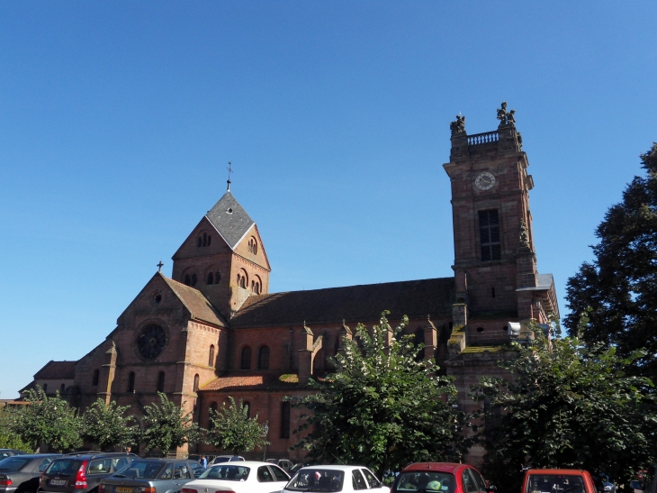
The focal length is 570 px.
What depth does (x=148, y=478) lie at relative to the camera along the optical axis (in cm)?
1462

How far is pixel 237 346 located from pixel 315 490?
111ft

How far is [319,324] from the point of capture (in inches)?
1657

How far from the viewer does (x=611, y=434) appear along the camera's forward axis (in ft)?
50.5

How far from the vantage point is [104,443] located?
3719cm

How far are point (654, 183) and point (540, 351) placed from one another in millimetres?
16577

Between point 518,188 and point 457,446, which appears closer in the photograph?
point 457,446

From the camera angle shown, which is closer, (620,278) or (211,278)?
(620,278)

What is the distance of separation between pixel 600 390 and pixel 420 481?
7491 millimetres

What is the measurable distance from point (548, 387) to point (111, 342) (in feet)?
120

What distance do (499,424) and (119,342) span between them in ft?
115

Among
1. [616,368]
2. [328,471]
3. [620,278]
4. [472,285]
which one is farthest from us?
[472,285]

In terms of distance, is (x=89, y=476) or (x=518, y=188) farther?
(x=518, y=188)

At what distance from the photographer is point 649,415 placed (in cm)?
1549

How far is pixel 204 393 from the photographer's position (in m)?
41.4

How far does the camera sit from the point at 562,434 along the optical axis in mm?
15602

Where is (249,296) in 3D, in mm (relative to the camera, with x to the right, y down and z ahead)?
(-7059, 4437, 51188)

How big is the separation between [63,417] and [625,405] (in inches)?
1331

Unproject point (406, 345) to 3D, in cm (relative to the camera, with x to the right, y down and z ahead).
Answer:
(281, 357, 2059)

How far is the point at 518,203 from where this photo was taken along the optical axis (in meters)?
37.1

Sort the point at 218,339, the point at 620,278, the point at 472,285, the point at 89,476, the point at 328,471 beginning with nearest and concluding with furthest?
the point at 328,471 < the point at 89,476 < the point at 620,278 < the point at 472,285 < the point at 218,339

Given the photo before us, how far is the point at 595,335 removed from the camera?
30.4 meters

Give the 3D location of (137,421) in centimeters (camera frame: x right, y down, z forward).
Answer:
(-1353, 1235, 4041)
